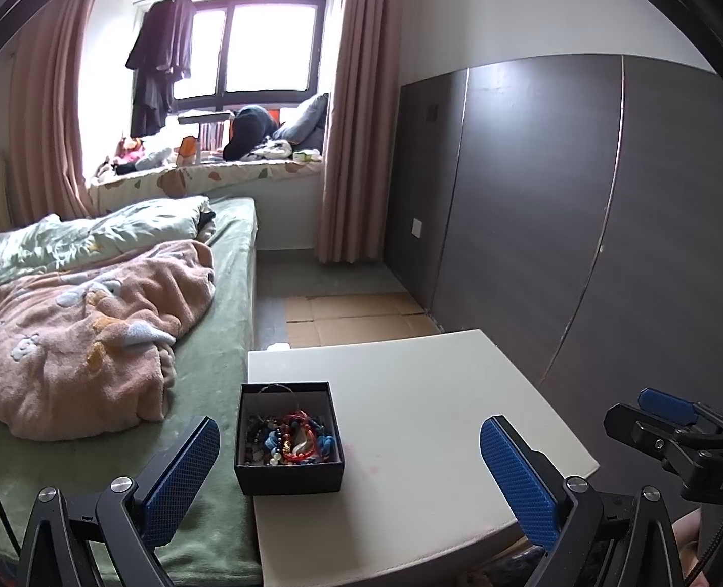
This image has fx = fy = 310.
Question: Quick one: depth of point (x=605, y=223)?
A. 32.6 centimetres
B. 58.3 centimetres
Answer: B

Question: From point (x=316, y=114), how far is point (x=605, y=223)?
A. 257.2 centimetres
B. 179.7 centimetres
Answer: B

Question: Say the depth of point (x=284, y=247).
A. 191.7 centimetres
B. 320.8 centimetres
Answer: A

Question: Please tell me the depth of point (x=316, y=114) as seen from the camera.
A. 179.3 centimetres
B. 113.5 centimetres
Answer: A

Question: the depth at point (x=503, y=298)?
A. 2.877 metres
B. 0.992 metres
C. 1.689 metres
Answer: B

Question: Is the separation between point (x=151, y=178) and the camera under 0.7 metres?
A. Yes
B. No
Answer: B

